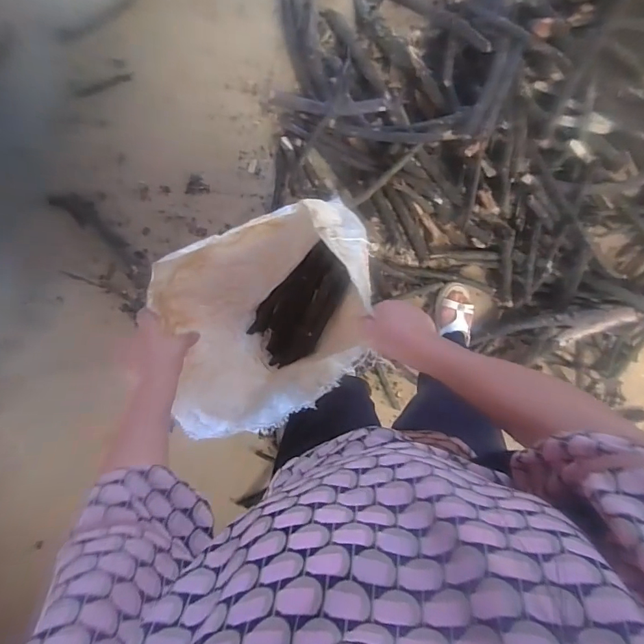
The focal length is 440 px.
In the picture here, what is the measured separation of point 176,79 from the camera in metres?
1.25

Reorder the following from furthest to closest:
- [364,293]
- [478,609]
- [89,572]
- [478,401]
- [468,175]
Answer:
[468,175] > [364,293] > [478,401] > [89,572] > [478,609]

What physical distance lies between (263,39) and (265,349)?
847 millimetres

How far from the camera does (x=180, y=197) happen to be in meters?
1.26

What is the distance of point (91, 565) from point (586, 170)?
1246 millimetres

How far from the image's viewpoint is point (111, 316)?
132.2 centimetres

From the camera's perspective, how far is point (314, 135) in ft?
3.88

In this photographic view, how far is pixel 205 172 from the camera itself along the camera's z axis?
1.25 metres

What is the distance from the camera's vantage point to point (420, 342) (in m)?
0.48

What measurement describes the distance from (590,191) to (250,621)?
1.23 metres

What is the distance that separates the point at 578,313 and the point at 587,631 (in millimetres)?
1041

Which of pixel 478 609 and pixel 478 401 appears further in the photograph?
pixel 478 401

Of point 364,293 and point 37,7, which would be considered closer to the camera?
point 364,293

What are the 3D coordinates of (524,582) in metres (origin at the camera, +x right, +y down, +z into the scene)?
(0.098, 0.126, 0.215)

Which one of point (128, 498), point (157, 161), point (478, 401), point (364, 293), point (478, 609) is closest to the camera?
point (478, 609)

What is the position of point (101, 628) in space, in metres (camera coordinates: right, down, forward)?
(-0.131, 0.182, 0.265)

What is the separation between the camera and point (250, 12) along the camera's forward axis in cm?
121.2

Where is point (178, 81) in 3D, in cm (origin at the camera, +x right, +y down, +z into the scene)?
(-40.4, -67.6, 125.0)

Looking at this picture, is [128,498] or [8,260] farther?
[8,260]

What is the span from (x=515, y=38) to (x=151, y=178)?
995 mm

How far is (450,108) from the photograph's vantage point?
3.672 ft

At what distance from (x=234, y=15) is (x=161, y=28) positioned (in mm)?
212

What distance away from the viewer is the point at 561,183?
1.09 metres
